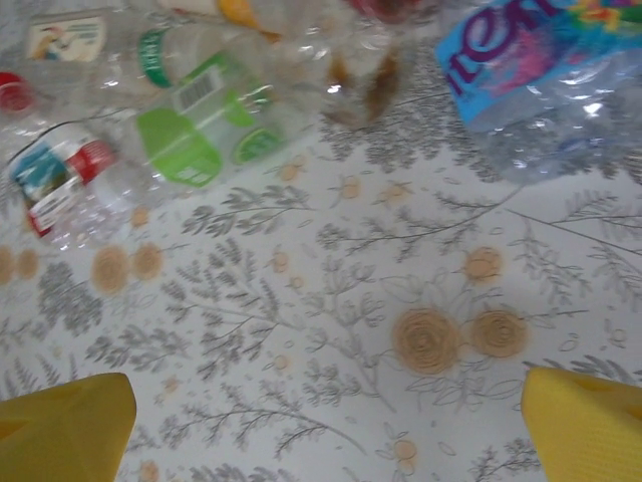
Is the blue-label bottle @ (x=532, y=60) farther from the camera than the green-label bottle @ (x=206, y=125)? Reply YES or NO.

NO

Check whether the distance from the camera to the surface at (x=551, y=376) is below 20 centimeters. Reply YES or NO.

YES

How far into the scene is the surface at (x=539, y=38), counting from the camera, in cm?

17.3 centimeters

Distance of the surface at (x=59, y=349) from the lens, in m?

0.341 meters

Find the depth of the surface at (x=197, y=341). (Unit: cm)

28.9 centimeters

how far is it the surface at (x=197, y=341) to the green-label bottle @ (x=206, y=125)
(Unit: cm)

15.6 centimeters

